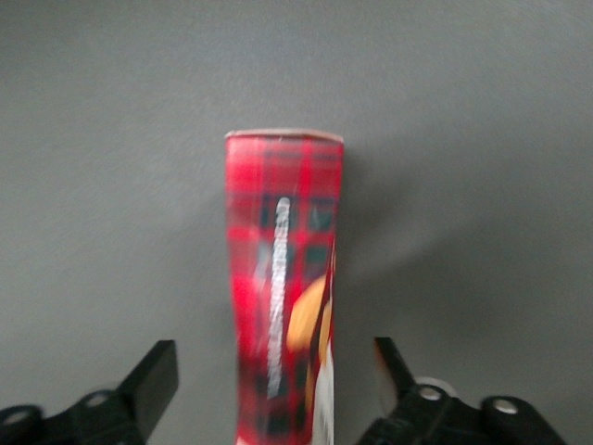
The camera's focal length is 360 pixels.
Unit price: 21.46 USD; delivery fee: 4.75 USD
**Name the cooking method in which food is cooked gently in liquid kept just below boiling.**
Simmering or poaching

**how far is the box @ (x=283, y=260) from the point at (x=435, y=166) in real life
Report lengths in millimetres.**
127 millimetres.

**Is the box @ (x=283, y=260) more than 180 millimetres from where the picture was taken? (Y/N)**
N.

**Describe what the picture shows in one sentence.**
A slightly blurry red plaid package lies on a plain grey surface, with the two black jaws of a gripper reaching in from the bottom corners.

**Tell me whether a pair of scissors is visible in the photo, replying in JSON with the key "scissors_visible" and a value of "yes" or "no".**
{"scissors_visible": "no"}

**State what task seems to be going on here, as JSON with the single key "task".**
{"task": "moving a gripper up to a red plaid package, probably to pick it up"}

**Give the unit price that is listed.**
The unit price is 21.46 USD.

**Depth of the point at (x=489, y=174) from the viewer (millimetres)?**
213 millimetres.

